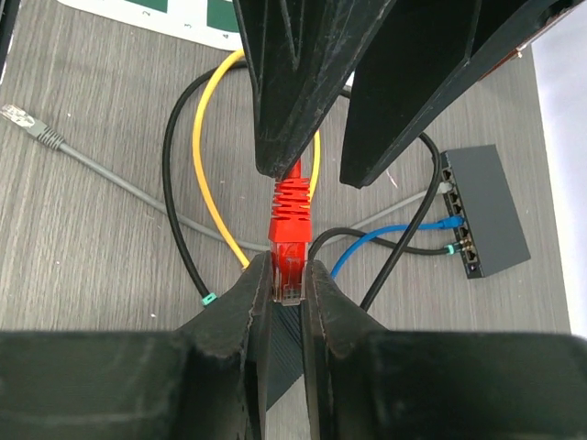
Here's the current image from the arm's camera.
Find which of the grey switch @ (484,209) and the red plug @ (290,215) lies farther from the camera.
The grey switch, I'd say.
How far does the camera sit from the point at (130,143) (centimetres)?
32.7cm or so.
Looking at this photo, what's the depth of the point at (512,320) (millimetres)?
I'd estimate 503mm.
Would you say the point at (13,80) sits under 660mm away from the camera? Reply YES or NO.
YES
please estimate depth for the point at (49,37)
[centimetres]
Maybe 31.5cm.
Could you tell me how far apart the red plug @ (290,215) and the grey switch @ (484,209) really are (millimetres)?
I get 421mm.
